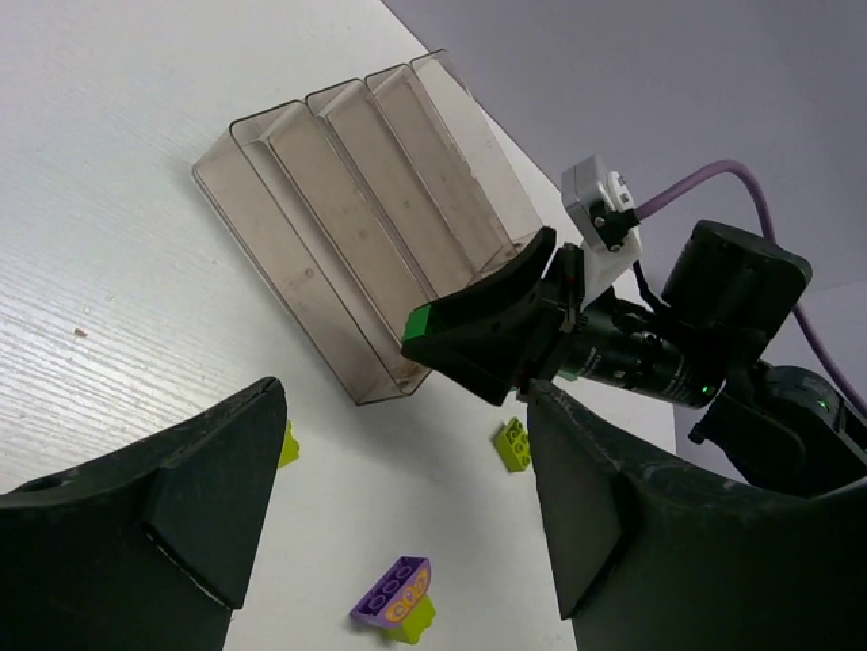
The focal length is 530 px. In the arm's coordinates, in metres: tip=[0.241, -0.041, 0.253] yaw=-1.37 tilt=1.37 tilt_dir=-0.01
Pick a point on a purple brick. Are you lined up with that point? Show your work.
Purple brick: at (401, 586)
Spot straight below the gripper: (115, 471)
Offset right in the picture ≈ 0.200 m
Offset up in the picture ≈ -0.065 m
Picture right, in the arm's axes = (cos(yaw), sin(yaw)) = (cos(-1.37), sin(-1.37)) = (0.199, -0.980)
Picture up, in the arm's axes = (-sin(yaw), cos(yaw)) = (0.980, 0.199)
Move = offset right · picture right + offset up · picture up = 0.200 · (0.199, -0.980) + (-0.065) · (0.980, 0.199) = (-0.024, -0.209) m
Target = tip + move = (0.241, -0.041) + (-0.024, -0.209) = (0.217, -0.250) m
Distance to move = √((-0.024)² + (-0.209)²) = 0.210 m
Lined up (within 0.02 m)? 0.210 ≥ 0.02, so no
